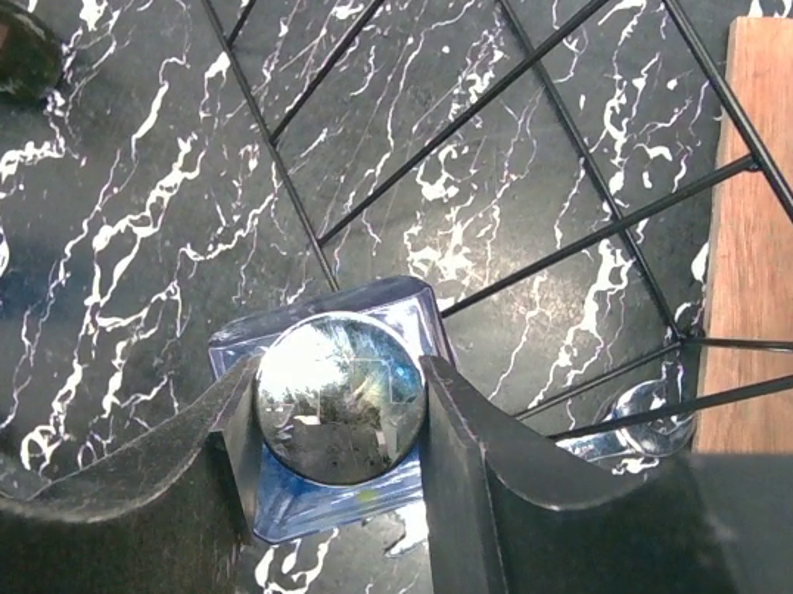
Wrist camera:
How wide is the round glassy stopper from the gripper's point of view?
Answer: 3.1 cm.
